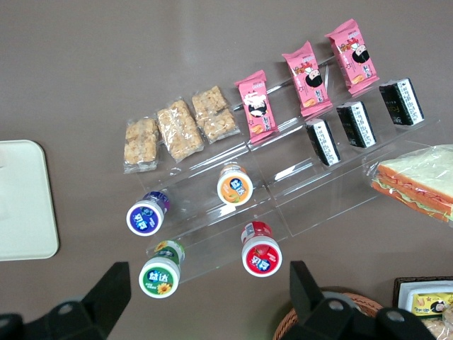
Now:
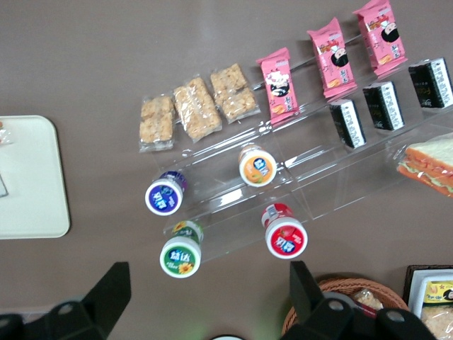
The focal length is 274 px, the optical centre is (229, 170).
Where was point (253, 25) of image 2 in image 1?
[231, 49]
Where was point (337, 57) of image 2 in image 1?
[312, 78]
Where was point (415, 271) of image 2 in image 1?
[401, 284]
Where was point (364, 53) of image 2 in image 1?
[339, 73]
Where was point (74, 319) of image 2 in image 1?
on the gripper
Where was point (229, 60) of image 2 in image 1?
[210, 82]
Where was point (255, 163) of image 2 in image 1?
[231, 183]
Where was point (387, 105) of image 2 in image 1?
[358, 124]
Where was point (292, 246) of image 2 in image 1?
[267, 264]
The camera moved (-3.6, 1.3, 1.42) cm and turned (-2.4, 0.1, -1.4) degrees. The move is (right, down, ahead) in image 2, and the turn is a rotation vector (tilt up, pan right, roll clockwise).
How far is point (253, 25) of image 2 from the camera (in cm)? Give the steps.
Match in image 1: (231, 49)
Lens distortion: small
Corrected for the turn = (231, 49) rotated by (2.4, -0.1, 1.4) degrees = (234, 35)
Parallax in x = 234 − 253 = -19 px
Pixels from centre = 234 − 229 = 5 px
Depth = (focal length × move right − pixels from centre × move ahead) ÷ parallax = (274 × (-3.6) − 5 × 1.42) ÷ (-19) = (-986.4 − 7.1) ÷ (-19) = -993.5 ÷ (-19) = 52.3 cm
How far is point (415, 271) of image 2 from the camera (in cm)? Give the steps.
Match in image 1: (401, 284)
Lens distortion: small
Corrected for the turn = (401, 284) rotated by (2.4, -0.1, 1.4) degrees = (395, 275)
Parallax in x = 395 − 415 = -20 px
Pixels from centre = 395 − 229 = 166 px
Depth = (focal length × move right − pixels from centre × move ahead) ÷ parallax = (274 × (-3.6) − 166 × 1.42) ÷ (-20) = (-986.4 − 235.72) ÷ (-20) = -1222.12 ÷ (-20) = 61.1 cm
